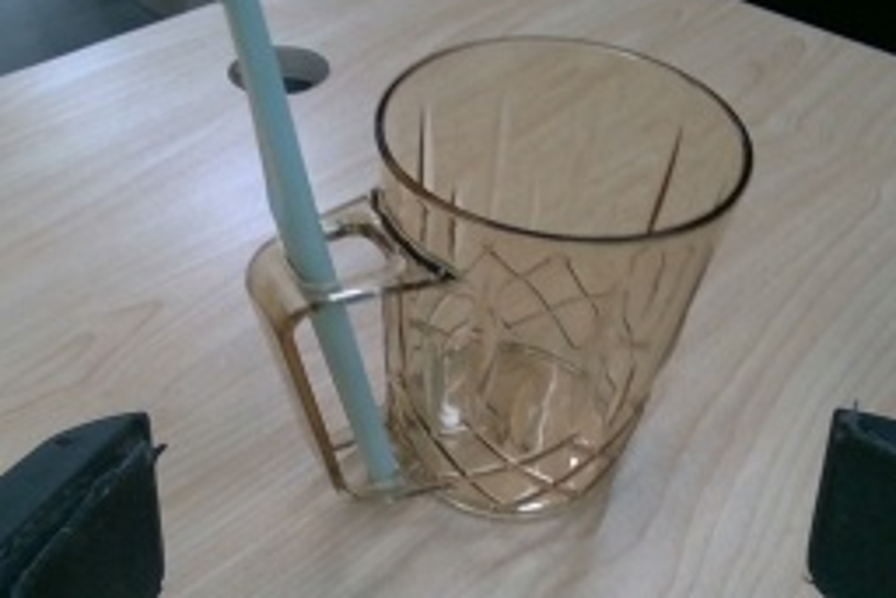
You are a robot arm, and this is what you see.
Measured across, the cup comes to 8 cm.
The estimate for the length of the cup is 12 cm.
